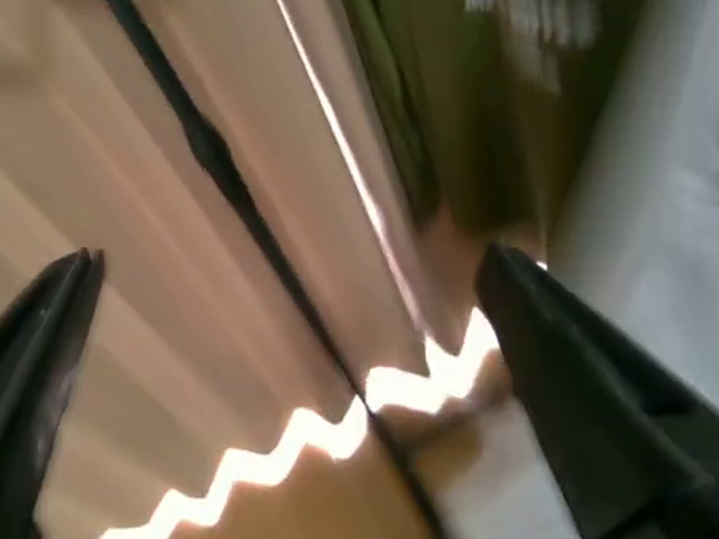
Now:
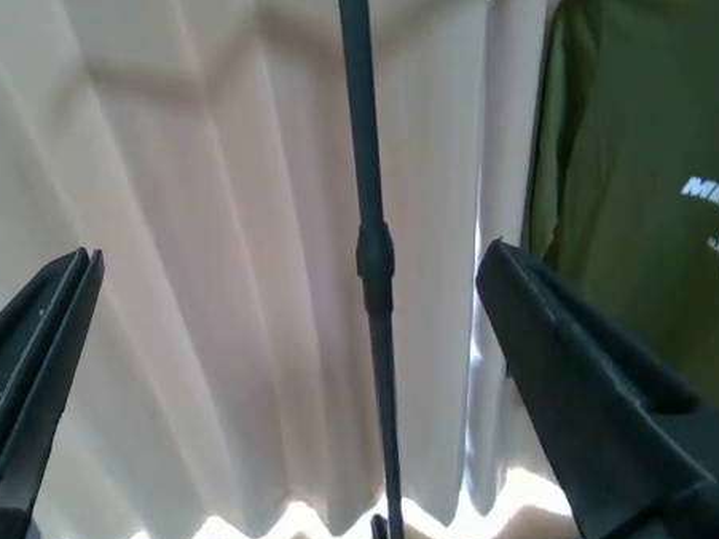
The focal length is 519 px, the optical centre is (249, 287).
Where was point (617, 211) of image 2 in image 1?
[430, 42]
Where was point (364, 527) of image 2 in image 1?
[357, 407]
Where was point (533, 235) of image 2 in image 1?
[382, 93]
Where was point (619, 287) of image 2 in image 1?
[462, 110]
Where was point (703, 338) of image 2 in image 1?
[532, 126]
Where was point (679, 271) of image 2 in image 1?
[494, 75]
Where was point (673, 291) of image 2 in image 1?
[498, 94]
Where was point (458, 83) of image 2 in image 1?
out of view
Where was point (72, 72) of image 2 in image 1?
out of view
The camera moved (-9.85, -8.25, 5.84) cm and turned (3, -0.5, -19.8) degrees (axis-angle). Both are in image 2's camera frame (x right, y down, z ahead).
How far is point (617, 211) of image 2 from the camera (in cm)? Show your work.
Match in image 1: (430, 42)
Lens distortion: small
Without the rotation = (430, 42) rotated by (-3, 0.5, 19.8) degrees = (498, 148)
Shift in x = 498 − 617 = -119 px
Pixels from centre = 498 − 249 = 249 px
Depth = (focal length × move right − pixels from centre × move ahead) ÷ shift = (519 × (-9.85) − 249 × 5.84) ÷ (-119) = (-5112.15 − 1454.16) ÷ (-119) = -6566.31 ÷ (-119) = 55.2 cm
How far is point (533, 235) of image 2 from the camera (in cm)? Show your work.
Match in image 1: (382, 93)
Lens distortion: small
Without the rotation = (382, 93) rotated by (-3, 0.5, 19.8) degrees = (437, 179)
Shift in x = 437 − 533 = -96 px
Pixels from centre = 437 − 249 = 188 px
Depth = (focal length × move right − pixels from centre × move ahead) ÷ shift = (519 × (-9.85) − 188 × 5.84) ÷ (-96) = (-5112.15 − 1097.92) ÷ (-96) = -6210.07 ÷ (-96) = 64.7 cm
